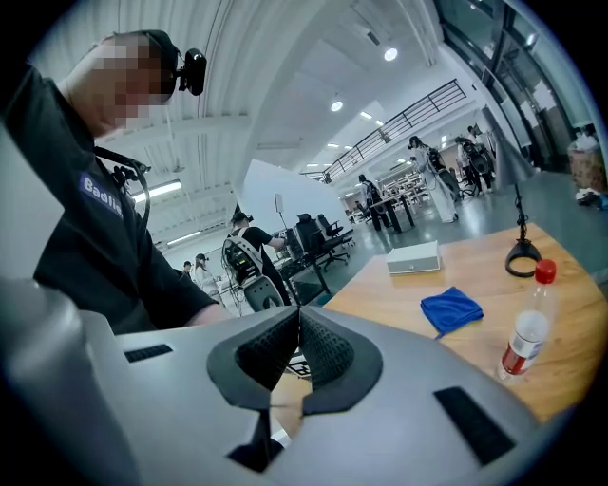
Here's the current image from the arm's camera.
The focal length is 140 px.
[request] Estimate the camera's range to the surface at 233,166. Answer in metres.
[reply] The camera is 2.524 m from the surface at 233,166.
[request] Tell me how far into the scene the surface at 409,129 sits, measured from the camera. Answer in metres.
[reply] 3.444 m.
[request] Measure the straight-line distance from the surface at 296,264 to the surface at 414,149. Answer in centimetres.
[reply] Around 261.1 cm.
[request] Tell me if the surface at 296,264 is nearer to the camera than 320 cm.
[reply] Yes.
